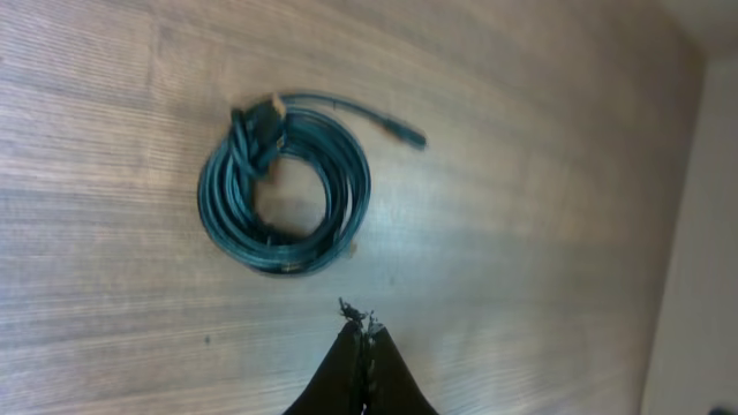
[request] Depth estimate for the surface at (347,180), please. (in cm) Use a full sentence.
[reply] The surface at (347,180) appears at a camera distance of 23.8cm.
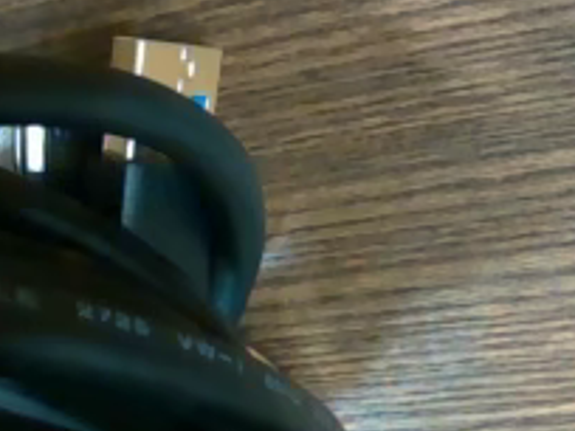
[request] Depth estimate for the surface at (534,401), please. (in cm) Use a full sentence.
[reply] The surface at (534,401) appears at a camera distance of 11.9cm.
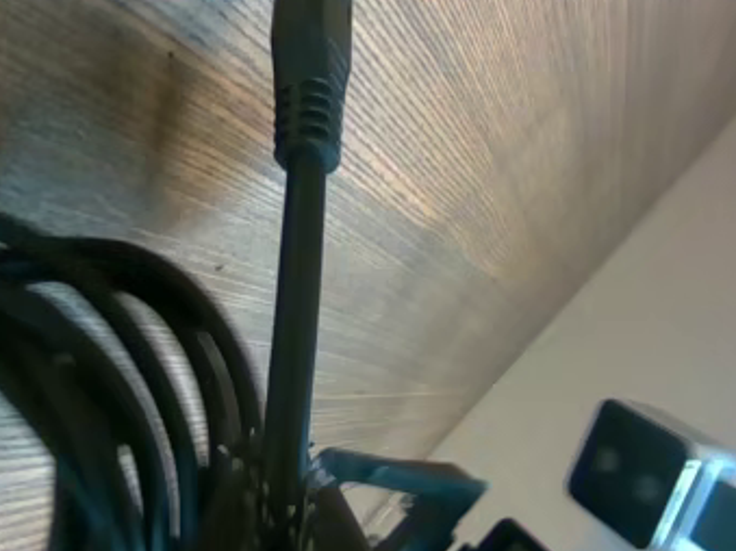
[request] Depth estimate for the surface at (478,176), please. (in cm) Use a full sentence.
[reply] The surface at (478,176) appears at a camera distance of 37.1cm.
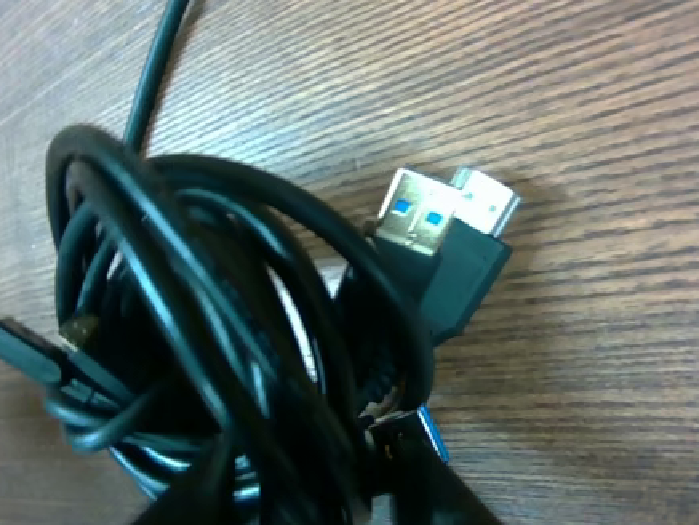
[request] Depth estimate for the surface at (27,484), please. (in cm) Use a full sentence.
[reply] The surface at (27,484) appears at a camera distance of 18.7cm.
